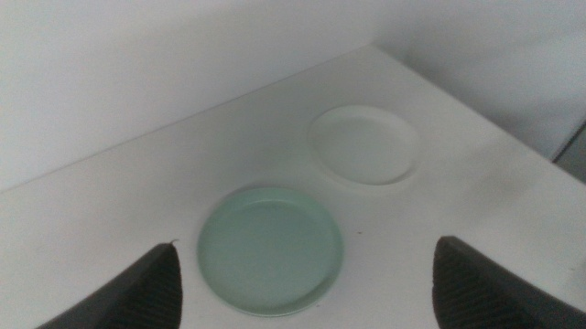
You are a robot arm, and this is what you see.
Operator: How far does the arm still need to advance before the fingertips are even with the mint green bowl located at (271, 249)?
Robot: ~14.4 in
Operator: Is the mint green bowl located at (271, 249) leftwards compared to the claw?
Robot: yes
